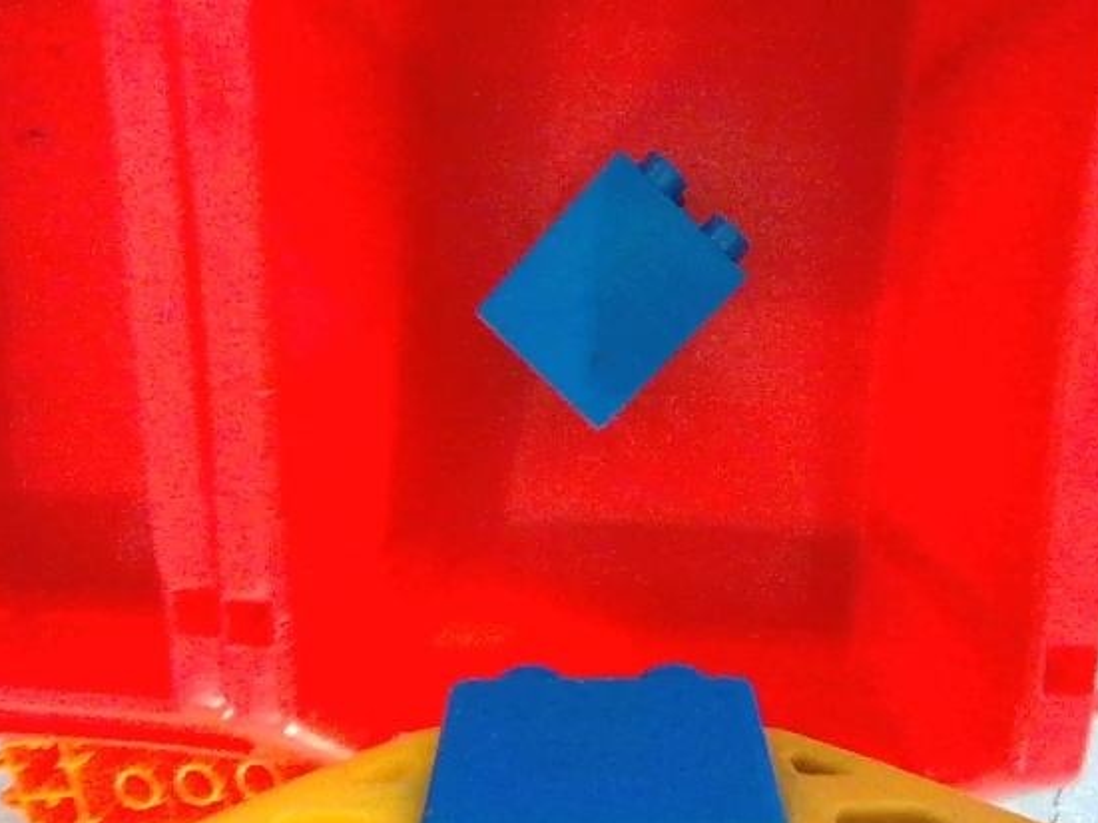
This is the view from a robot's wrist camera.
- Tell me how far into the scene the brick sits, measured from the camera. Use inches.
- 5.5 inches
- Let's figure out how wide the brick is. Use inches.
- 1.5 inches
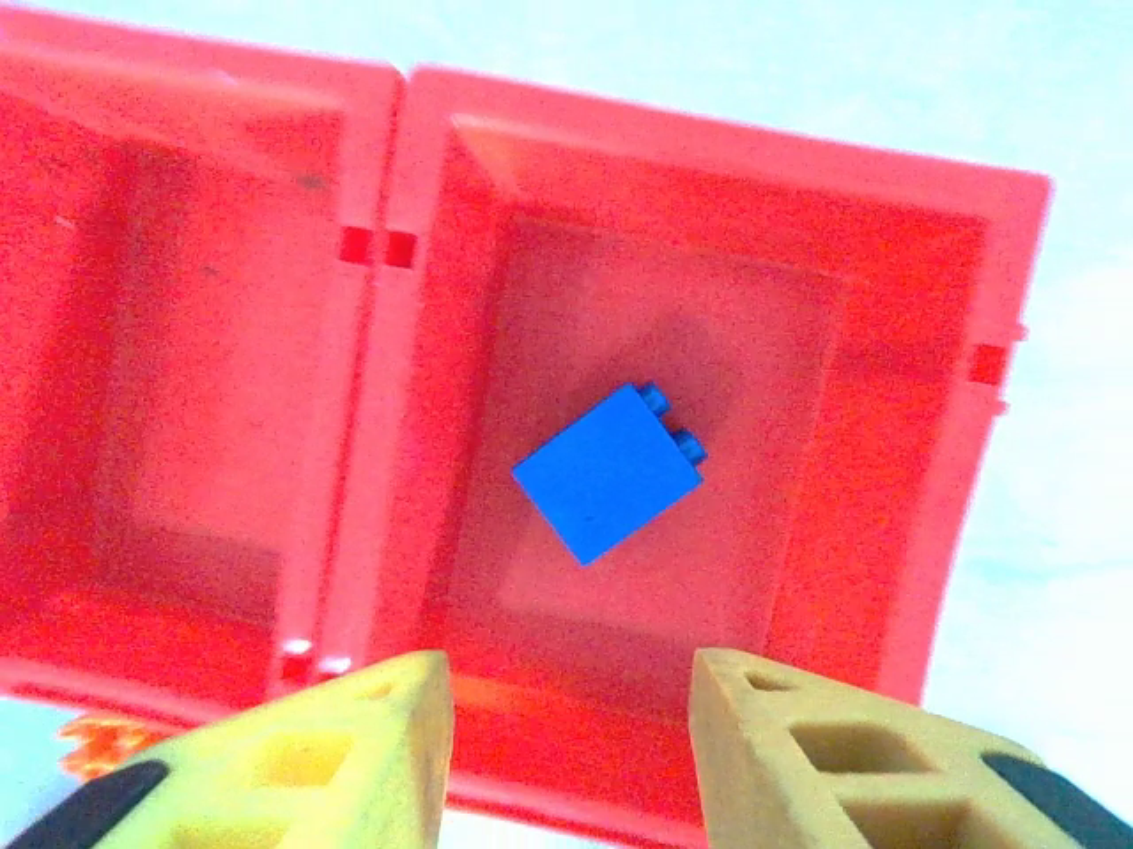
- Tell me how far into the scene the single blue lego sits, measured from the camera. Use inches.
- 7.0 inches
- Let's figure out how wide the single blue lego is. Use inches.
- 1.5 inches
